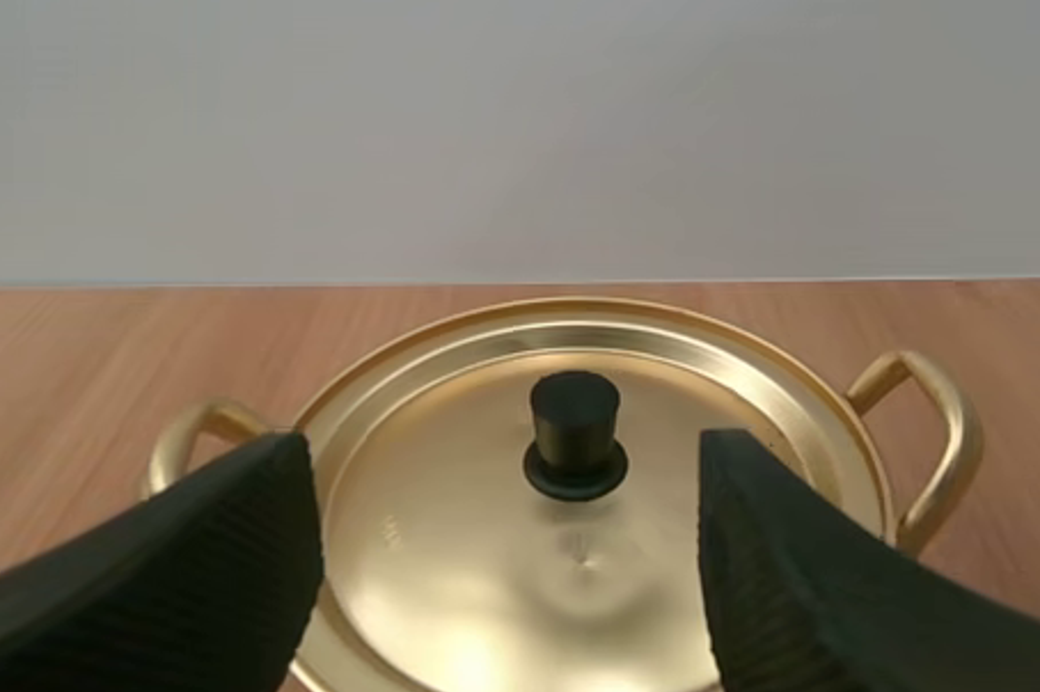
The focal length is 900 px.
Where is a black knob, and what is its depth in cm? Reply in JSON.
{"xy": [573, 461], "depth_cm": 22.6}
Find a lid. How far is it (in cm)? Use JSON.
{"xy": [507, 622], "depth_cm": 20.1}
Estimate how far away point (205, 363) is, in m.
0.399
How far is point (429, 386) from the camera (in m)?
0.280
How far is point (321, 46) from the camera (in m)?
0.394
